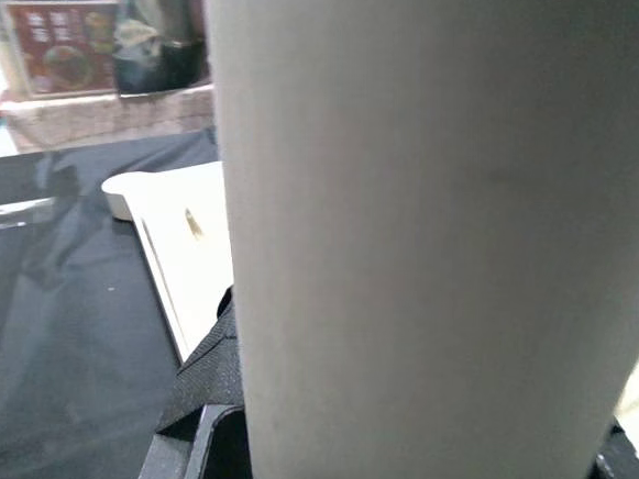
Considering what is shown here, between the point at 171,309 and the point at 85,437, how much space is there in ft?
0.275

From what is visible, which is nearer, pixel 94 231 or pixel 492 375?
pixel 492 375

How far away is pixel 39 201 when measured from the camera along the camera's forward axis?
0.448 meters

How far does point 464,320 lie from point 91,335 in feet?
1.048

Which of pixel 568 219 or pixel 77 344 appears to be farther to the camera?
pixel 77 344

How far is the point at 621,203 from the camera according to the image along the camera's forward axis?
0.041 metres

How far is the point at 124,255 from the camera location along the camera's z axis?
38.2 cm

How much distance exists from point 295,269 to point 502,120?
0.025m

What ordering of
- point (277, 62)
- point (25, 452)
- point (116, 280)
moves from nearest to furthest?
point (277, 62) → point (25, 452) → point (116, 280)

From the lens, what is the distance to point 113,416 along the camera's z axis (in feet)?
0.851

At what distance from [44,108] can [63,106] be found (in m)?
0.026

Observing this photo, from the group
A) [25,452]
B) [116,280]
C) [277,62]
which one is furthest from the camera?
[116,280]

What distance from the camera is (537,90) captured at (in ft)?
0.118

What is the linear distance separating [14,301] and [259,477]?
0.348 metres

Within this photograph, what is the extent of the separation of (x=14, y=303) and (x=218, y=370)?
33.9 centimetres

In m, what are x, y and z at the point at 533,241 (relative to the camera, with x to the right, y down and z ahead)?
(0.020, 0.000, 0.042)

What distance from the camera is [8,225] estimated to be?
1.351 feet

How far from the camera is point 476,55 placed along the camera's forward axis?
1.40 inches

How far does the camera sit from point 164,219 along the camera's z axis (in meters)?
0.379

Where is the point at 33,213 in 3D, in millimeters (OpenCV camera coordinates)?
(-278, -25, 429)

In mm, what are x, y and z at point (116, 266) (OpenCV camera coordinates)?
(-170, 22, 370)

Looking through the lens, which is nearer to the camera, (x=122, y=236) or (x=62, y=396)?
(x=62, y=396)

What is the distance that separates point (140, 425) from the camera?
0.838ft
